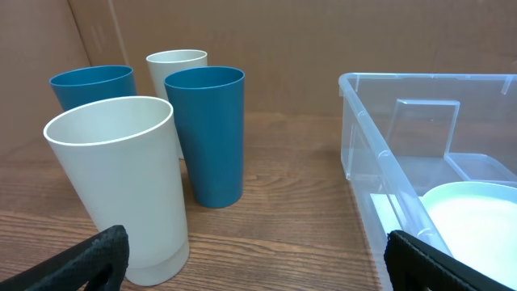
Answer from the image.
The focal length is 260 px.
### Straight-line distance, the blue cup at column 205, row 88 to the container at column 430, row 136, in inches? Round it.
14 inches

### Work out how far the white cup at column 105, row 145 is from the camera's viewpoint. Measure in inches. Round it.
7 inches

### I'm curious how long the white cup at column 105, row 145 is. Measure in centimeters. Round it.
18 centimeters

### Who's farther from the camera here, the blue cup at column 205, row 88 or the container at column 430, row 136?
the container

